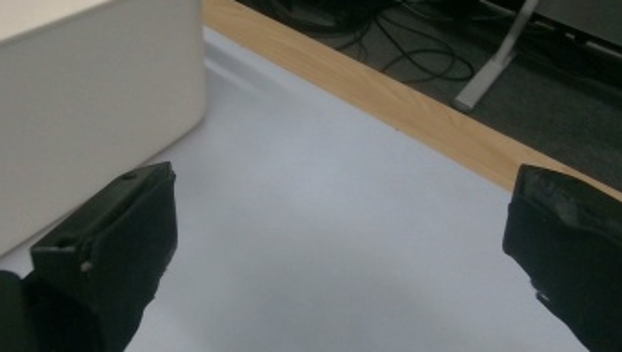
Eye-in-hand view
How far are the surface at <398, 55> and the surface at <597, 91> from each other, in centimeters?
80.8 centimeters.

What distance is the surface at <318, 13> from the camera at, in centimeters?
155.9 centimeters.

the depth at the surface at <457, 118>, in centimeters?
43.8 centimeters.

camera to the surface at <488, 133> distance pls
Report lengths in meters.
0.429 meters.

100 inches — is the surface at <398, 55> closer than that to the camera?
Yes.

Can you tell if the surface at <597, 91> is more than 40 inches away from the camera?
Yes.

